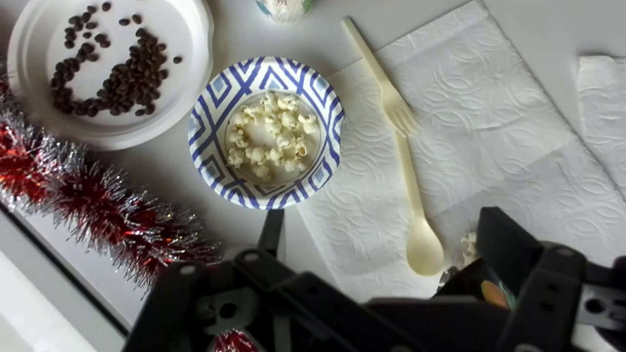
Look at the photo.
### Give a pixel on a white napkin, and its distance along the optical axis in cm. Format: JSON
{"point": [464, 92], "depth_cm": 37.2}

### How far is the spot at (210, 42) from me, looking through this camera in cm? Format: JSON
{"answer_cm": 37.5}

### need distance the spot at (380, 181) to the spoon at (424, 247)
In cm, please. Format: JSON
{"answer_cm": 7.6}

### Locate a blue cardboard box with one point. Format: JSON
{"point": null}

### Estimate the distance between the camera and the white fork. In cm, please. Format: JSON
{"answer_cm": 37.4}

